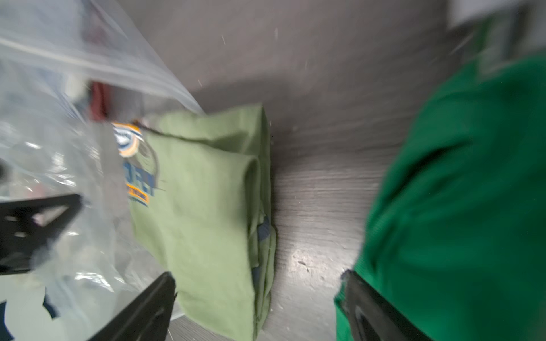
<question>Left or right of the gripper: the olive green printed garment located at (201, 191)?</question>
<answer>Pretty sure it's left.</answer>
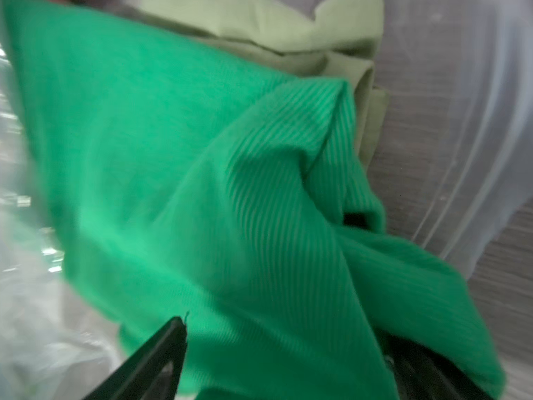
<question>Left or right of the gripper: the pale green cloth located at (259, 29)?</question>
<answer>Pretty sure it's left.</answer>
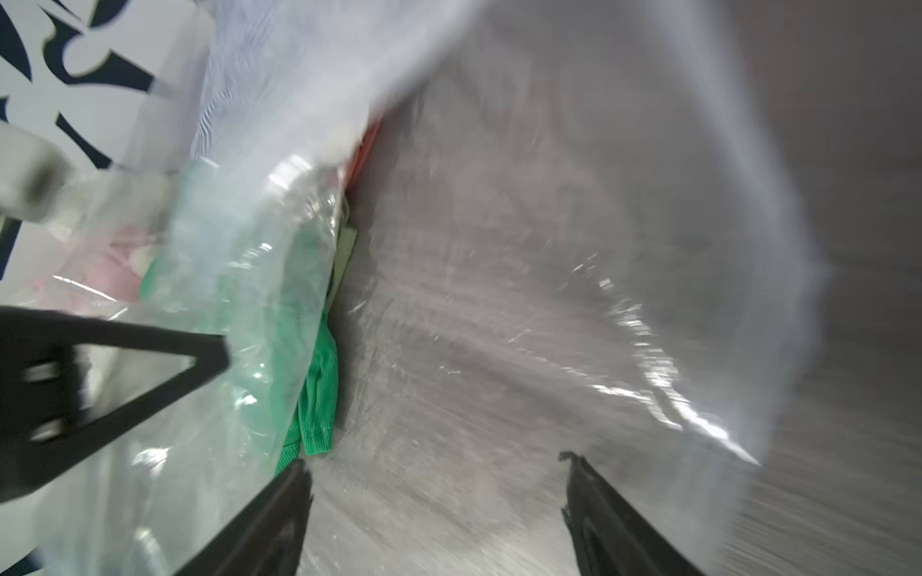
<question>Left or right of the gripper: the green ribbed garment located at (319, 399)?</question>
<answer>Pretty sure it's left.</answer>
